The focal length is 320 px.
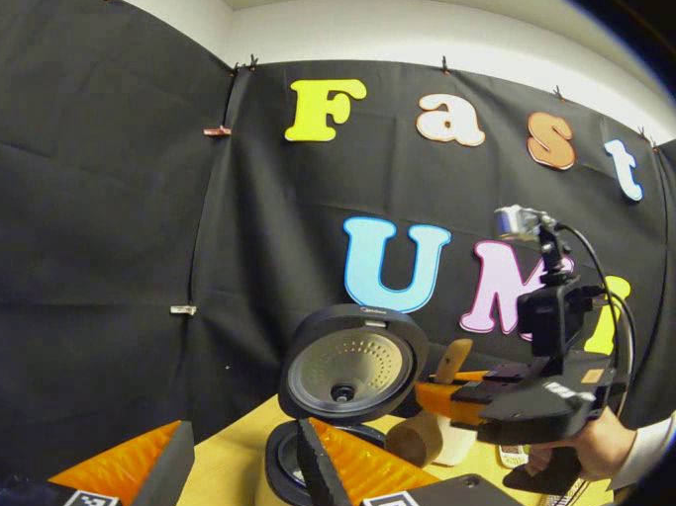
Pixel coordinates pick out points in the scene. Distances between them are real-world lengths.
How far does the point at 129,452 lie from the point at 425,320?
94.9cm

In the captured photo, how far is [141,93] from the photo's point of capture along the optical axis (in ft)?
2.325

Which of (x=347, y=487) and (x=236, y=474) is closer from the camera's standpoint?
(x=347, y=487)

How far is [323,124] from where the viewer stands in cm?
107.8

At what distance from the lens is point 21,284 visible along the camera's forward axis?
432 millimetres

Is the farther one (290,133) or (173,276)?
(290,133)

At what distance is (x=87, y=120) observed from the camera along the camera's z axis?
55.8 centimetres

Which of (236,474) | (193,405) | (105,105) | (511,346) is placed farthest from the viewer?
(193,405)

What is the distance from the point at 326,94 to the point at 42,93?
0.948 meters

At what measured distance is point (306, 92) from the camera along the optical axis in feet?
3.611

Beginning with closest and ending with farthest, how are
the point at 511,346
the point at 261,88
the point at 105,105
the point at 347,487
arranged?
the point at 347,487 → the point at 105,105 → the point at 511,346 → the point at 261,88

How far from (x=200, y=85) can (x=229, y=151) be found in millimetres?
327

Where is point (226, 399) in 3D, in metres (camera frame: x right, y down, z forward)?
(-0.392, 0.622, 1.023)

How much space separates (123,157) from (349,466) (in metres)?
0.925

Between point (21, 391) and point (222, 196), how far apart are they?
3.179 ft

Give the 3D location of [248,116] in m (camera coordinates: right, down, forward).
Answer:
(-0.317, -0.629, 1.138)

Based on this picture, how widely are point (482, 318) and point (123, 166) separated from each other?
115.8cm

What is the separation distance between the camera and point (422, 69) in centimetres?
102.2

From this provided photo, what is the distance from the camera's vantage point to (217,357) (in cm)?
103.4

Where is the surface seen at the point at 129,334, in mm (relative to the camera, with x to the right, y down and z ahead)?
(-592, 265, 752)

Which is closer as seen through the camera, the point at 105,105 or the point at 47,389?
the point at 47,389

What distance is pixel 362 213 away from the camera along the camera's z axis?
1.022 meters

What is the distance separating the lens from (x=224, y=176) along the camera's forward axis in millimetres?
1099
